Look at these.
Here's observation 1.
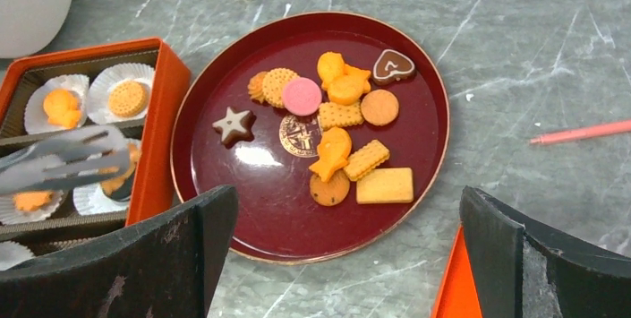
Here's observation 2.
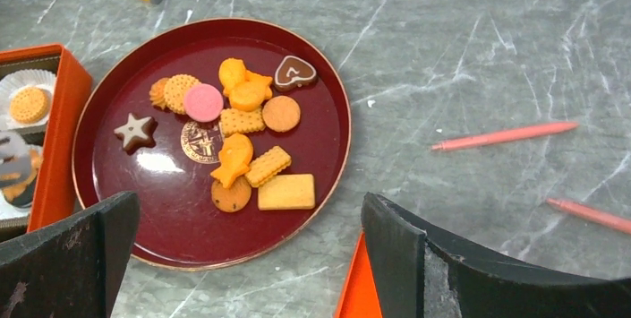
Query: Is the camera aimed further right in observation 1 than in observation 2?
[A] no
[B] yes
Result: A
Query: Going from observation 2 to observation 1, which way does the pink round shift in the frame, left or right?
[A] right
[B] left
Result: A
